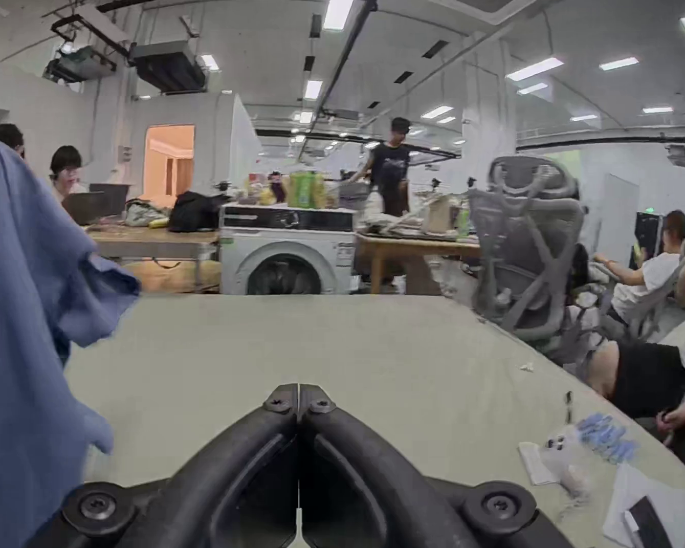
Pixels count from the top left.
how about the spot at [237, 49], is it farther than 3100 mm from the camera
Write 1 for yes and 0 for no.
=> 1
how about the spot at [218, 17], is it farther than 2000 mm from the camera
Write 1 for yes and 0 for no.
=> 1
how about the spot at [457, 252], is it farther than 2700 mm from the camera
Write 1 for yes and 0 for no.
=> 0
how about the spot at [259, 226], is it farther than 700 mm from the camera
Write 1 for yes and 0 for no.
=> 1
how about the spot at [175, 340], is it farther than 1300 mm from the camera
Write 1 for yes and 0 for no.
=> 0
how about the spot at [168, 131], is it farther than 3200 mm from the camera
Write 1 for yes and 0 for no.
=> 1
